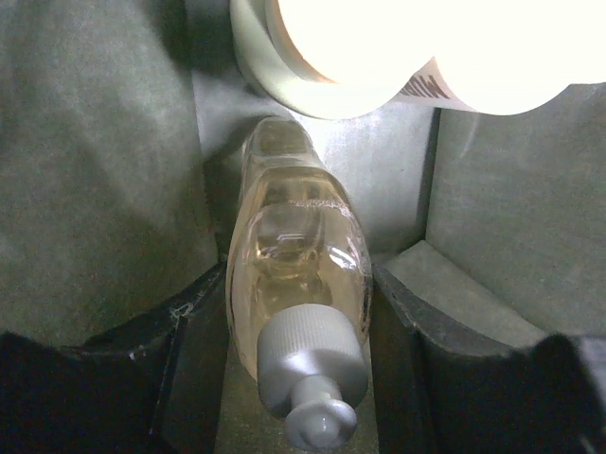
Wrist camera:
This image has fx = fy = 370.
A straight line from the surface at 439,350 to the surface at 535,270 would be 15.9 centimetres long.
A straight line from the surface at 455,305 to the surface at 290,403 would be 14.6 centimetres long.
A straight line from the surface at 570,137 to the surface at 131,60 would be 20.4 centimetres long.
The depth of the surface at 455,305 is 21.0 centimetres.
